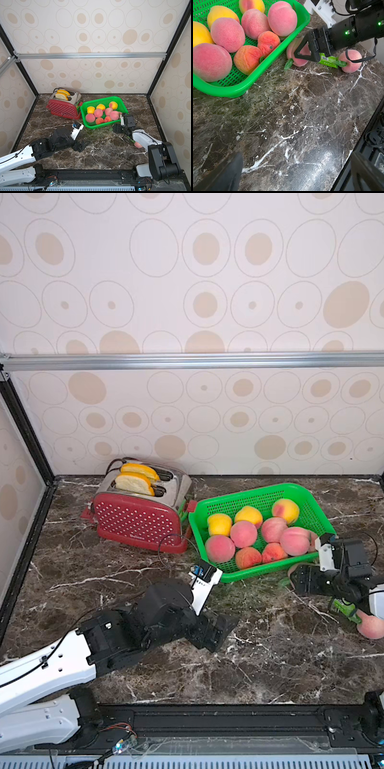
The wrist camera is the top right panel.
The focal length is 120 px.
How far in front of the end effector tip, along its axis, is the basket @ x=229, y=94? Reply in plain English.
Answer: I'd say 12 centimeters.
What side-to-side motion aligns the claw with the basket @ x=229, y=94? Reply in plain English.
Answer: 11 centimeters left or so.
